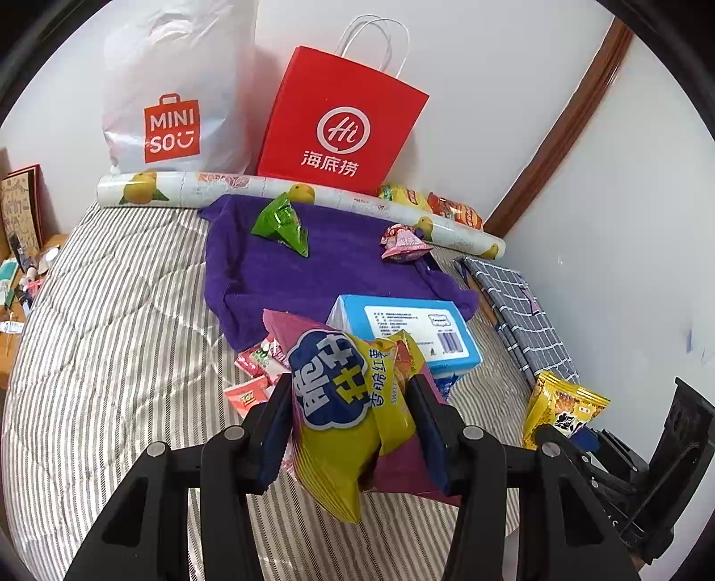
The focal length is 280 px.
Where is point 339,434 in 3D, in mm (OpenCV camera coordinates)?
(-5, 43, 88)

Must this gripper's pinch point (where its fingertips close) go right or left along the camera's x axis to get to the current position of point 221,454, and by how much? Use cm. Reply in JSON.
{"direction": "left", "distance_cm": 3.6}

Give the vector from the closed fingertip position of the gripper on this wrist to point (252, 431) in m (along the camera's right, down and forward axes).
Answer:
(-0.030, 0.002, -0.057)

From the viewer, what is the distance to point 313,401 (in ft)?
0.306

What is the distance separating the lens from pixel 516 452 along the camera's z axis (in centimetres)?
6.6

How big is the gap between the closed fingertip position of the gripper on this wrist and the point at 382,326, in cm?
12.4

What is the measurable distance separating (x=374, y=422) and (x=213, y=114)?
401mm

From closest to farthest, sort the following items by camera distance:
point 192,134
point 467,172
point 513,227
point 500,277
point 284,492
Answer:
point 284,492 < point 192,134 < point 500,277 < point 467,172 < point 513,227

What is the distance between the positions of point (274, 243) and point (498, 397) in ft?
1.231

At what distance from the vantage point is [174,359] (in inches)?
8.17

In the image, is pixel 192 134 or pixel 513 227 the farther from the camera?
pixel 513 227

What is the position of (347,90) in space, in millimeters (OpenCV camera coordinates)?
(-8, -326, 309)

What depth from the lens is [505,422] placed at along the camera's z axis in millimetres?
309

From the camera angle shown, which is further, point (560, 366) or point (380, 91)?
point (560, 366)

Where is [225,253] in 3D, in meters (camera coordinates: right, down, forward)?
(-0.134, -0.060, 0.261)

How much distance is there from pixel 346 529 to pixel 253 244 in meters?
0.337

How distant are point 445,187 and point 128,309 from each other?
0.712 m

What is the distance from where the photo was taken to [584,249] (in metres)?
0.509

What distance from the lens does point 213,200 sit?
33.5 centimetres

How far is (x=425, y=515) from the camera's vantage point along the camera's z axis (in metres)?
0.196

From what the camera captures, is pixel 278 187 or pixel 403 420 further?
pixel 278 187

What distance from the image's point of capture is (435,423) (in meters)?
0.079

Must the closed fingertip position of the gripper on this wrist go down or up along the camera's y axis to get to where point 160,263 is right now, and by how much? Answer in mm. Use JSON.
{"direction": "up", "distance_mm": 91}

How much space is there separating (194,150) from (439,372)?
16.73 inches

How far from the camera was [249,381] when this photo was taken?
216mm

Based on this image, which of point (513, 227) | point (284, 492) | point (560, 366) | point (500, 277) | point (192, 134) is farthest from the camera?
point (513, 227)

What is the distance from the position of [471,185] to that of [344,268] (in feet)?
1.687
